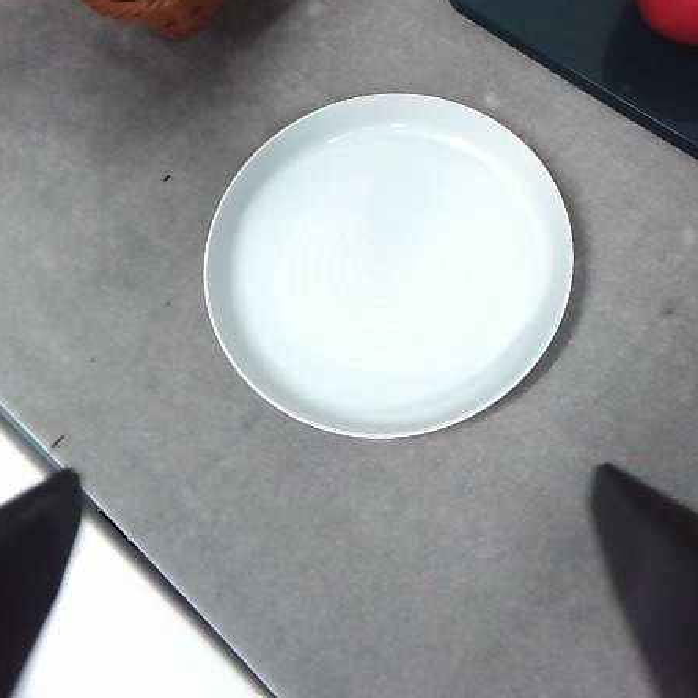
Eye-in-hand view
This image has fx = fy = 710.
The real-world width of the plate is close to 0.184 m.
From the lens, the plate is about 0.372 m away.
